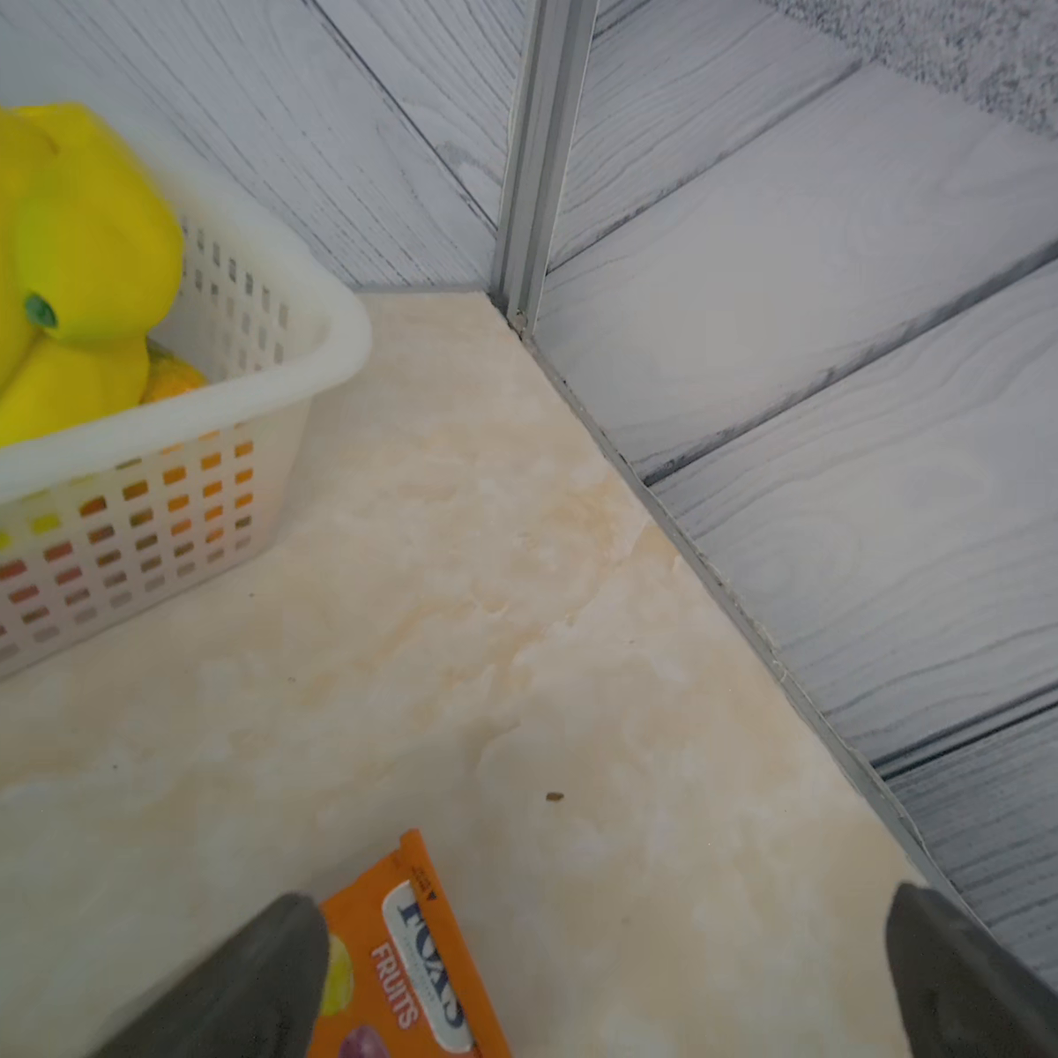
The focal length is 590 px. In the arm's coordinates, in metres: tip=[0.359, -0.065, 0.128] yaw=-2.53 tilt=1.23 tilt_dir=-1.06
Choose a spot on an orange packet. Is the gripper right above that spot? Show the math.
Orange packet: at (406, 1004)
Spot straight below the gripper: (510, 1017)
Error right in the image ≈ -0.031 m
Error up in the image ≈ -0.002 m
Image right, in the arm's axes = (cos(yaw), sin(yaw)) = (cos(-2.53), sin(-2.53)) = (-0.819, -0.574)
Image up, in the arm's axes = (-sin(yaw), cos(yaw)) = (0.574, -0.819)
Move = error right × image right + error up × image up = -0.031 × (-0.819, -0.574) + (-0.002) × (0.574, -0.819) = (0.024, 0.019) m
Target = tip + move = (0.359, -0.065) + (0.024, 0.019) = (0.383, -0.046) m
Distance to move = √(0.024² + 0.019²) = 0.031 m
Lined up (within 0.02 m)? 0.031 ≥ 0.02, so no
